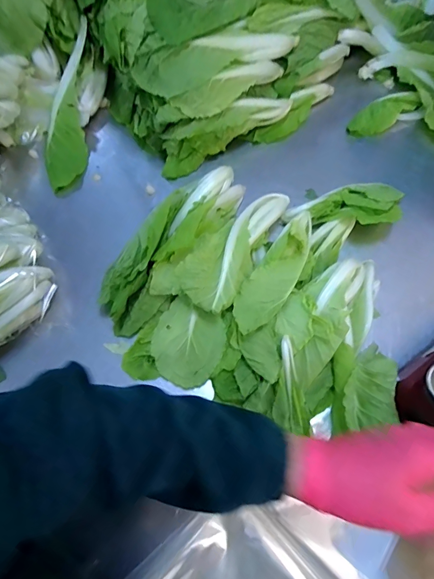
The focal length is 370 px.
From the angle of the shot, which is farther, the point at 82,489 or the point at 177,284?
the point at 177,284

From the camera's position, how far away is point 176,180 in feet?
2.051

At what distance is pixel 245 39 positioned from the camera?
581 mm

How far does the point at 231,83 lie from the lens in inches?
22.71

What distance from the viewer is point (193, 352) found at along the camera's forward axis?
50.7 cm

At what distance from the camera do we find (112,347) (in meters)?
0.527

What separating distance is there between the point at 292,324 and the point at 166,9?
0.529 m

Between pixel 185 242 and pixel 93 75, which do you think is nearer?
pixel 185 242

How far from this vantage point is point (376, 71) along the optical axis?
27.18 inches

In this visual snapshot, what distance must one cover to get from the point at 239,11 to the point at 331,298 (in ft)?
1.554

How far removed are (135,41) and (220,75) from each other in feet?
0.459

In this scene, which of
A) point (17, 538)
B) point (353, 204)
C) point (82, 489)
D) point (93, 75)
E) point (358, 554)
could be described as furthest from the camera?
point (93, 75)

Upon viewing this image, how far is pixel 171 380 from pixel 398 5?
0.790 meters

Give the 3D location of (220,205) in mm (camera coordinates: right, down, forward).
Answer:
(5, -132, 580)

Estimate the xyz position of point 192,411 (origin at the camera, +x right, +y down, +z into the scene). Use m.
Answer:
(-0.021, 0.103, 0.310)

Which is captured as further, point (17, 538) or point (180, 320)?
point (180, 320)

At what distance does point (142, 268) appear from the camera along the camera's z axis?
510 mm

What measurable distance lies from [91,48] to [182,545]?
779 millimetres

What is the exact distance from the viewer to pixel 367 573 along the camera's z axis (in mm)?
418

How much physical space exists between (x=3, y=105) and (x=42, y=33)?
0.513 ft

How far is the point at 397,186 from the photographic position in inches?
25.20

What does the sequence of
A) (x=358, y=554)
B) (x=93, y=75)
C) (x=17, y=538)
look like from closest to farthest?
(x=17, y=538) < (x=358, y=554) < (x=93, y=75)

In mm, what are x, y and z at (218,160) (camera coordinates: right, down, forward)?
(2, -226, 642)
